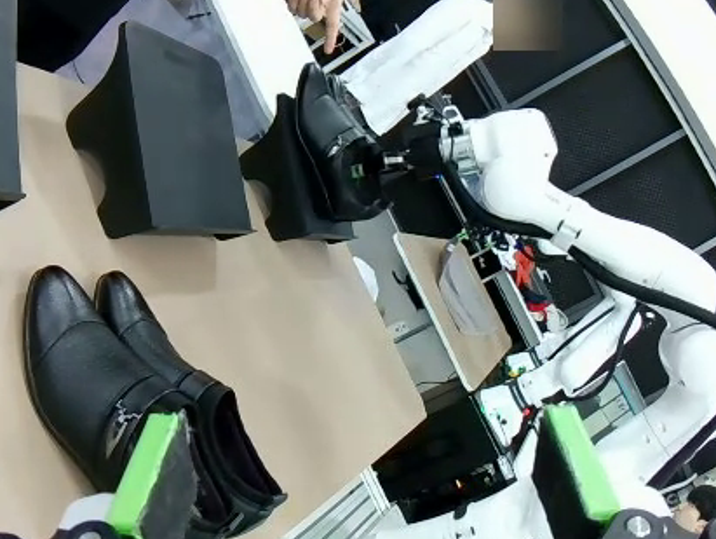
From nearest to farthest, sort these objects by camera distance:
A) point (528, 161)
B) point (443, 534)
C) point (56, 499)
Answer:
point (56, 499) < point (528, 161) < point (443, 534)

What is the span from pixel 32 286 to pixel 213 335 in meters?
0.277

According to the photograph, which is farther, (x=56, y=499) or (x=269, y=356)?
(x=269, y=356)

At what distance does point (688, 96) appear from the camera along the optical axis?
3847mm

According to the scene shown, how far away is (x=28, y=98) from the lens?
618mm

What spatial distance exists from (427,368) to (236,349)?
162.9 centimetres

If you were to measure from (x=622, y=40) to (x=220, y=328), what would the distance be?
4508 millimetres

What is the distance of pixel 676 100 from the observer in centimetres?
405.7

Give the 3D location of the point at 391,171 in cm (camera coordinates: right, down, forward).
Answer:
(5.6, -16.6, 106.9)

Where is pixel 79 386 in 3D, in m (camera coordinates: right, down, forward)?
(-0.217, 0.092, 0.454)

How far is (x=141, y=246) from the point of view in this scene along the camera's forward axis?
0.697 metres

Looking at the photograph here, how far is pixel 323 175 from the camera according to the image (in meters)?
1.034

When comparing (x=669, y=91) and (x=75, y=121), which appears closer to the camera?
(x=75, y=121)

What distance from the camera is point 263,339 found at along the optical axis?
2.755 feet

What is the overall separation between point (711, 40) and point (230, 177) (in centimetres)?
423.0

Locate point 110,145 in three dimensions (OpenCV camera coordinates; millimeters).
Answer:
(-272, -134, 649)

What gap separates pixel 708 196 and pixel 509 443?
121.37 inches

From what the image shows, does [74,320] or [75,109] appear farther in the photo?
[75,109]

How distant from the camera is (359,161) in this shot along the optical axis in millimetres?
1054

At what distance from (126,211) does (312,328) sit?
41.9cm

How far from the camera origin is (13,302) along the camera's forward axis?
1.596ft

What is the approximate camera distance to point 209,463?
19.31 inches

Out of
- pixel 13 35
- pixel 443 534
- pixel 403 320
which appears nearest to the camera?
pixel 13 35
